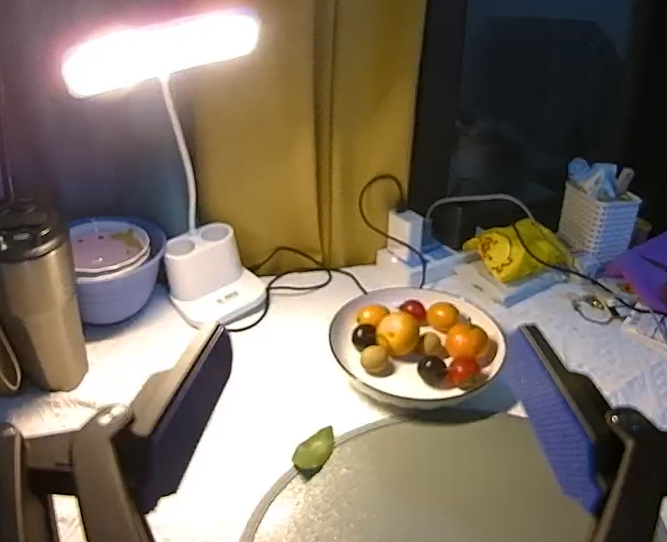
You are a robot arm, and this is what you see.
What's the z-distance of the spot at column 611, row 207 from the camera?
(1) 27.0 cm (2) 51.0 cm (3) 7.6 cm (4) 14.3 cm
(2)
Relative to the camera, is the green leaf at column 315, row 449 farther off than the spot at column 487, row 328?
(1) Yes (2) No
(2)
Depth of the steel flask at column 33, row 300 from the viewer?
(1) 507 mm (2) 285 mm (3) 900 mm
(2)
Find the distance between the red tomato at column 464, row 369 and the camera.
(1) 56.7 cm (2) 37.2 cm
(2)
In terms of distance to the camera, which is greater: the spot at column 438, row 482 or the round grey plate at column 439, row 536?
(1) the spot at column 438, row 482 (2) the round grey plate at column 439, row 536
(1)
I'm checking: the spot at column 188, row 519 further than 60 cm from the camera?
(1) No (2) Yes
(1)
